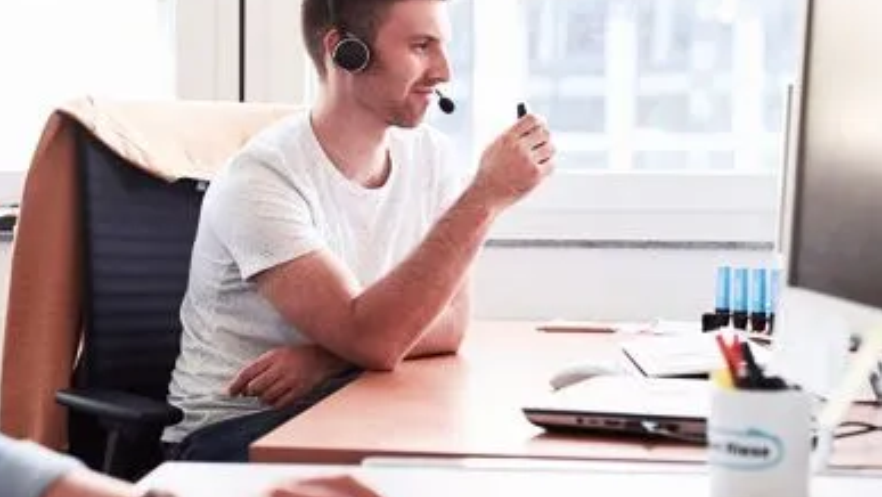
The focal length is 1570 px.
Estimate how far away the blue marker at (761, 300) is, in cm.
236.9
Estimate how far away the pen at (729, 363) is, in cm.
127.6
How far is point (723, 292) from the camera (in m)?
2.414
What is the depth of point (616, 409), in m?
1.508
